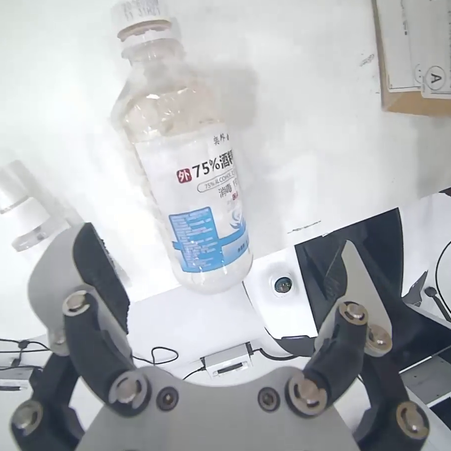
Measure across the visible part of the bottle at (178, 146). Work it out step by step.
Actual size ≈ 17.5 cm
Endpoints: (119, 3), (235, 284)
Size in pixels = √((235 − 119)² + (284 − 3)²) = 304 px
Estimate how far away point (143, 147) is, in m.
0.126
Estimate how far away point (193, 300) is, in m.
1.068
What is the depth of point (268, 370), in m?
1.349
